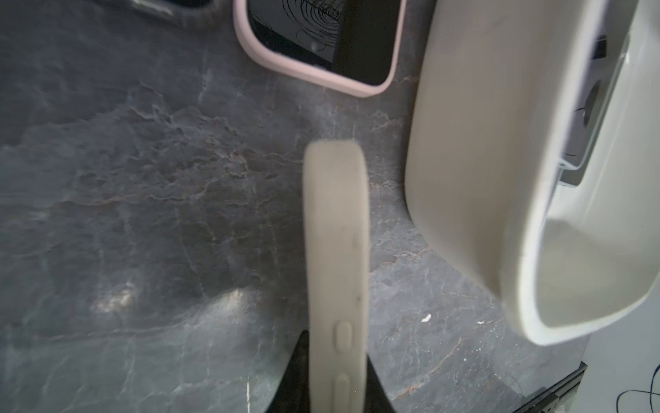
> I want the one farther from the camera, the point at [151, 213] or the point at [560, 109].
The point at [151, 213].
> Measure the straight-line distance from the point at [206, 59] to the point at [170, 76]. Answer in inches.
0.6 inches.
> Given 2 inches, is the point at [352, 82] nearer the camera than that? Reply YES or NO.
NO.
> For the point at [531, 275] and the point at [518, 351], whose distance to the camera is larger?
The point at [518, 351].
